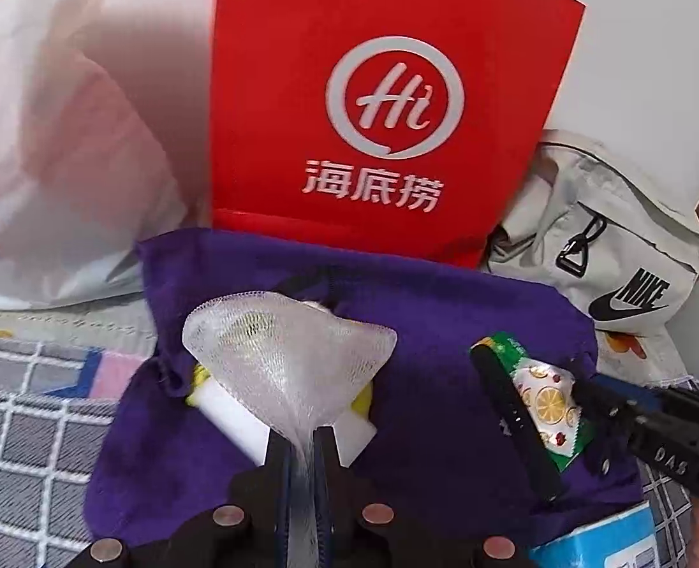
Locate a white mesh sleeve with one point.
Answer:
(289, 352)

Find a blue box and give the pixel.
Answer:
(605, 565)

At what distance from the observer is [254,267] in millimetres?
275

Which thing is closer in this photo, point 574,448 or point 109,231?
point 109,231

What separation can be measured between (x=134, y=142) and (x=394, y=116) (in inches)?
6.38

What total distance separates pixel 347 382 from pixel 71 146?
18.0cm

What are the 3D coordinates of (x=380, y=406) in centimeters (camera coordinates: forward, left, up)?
(24.1, -2.1, -7.7)

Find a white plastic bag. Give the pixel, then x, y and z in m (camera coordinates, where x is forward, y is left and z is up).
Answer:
(6, 119), at (0.113, 0.146, 0.083)

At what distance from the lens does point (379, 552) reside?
0.065m

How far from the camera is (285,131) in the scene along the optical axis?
0.235m

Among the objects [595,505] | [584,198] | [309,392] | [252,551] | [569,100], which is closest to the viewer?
[252,551]

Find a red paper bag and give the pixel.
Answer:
(368, 87)

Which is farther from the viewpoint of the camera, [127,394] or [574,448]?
[574,448]

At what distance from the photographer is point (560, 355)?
0.978 ft

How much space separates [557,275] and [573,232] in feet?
0.144

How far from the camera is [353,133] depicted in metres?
0.239

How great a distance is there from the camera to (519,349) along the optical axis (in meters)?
0.306

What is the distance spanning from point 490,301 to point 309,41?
0.245 meters

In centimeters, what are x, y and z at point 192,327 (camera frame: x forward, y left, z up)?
(14.4, 6.1, -1.6)

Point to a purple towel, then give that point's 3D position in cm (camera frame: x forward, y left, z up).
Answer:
(432, 406), at (25.3, -5.8, -8.1)

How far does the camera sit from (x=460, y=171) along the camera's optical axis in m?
0.265

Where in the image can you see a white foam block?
(235,416)

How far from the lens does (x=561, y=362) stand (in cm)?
29.4
